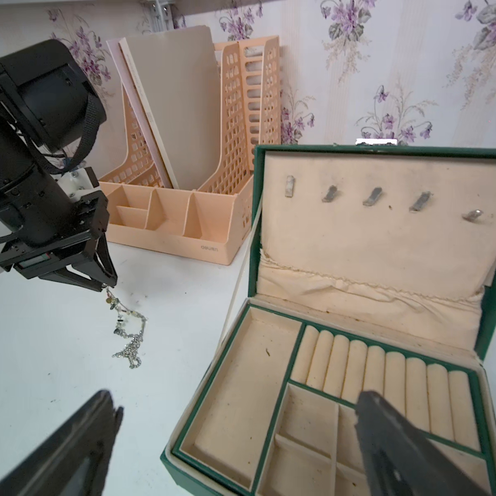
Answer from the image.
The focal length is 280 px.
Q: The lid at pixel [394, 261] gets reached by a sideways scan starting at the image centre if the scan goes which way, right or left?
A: right
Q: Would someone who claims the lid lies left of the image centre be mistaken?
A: yes
